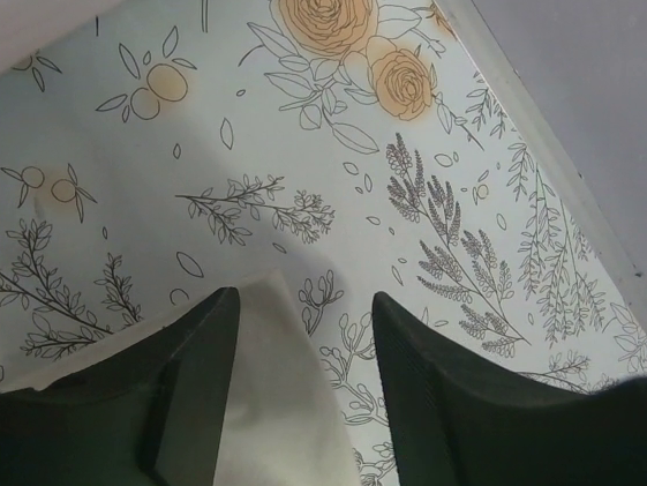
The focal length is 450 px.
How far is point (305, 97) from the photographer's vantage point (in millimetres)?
162

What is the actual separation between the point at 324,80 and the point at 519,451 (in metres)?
0.141

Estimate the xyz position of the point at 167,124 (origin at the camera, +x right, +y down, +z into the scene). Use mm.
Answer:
(-50, -38, 144)

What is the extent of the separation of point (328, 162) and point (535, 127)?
0.358 feet

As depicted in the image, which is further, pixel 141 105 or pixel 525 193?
pixel 525 193

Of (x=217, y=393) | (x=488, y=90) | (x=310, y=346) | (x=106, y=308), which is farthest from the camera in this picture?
(x=488, y=90)

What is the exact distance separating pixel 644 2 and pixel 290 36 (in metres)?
0.127

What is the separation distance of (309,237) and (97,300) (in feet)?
0.241

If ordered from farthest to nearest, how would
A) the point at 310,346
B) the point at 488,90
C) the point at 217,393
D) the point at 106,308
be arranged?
the point at 488,90
the point at 310,346
the point at 106,308
the point at 217,393

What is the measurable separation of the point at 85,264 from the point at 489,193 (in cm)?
15.8

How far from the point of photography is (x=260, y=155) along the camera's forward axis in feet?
0.512

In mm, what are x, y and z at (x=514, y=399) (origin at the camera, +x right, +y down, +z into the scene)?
(27, 22, 64)

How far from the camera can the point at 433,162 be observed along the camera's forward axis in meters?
0.184

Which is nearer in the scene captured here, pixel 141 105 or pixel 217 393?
pixel 217 393

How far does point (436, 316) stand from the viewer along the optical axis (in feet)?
0.613

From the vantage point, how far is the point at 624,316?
23.2cm

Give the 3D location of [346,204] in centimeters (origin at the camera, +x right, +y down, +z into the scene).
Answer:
(0.8, -1.4, 16.9)

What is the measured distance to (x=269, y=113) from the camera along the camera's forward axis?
157 mm

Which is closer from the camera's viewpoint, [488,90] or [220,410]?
[220,410]

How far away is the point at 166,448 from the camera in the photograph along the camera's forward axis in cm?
7.6

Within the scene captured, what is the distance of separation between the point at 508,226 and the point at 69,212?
0.171m

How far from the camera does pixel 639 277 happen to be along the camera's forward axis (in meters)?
0.251

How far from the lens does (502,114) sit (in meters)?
0.197
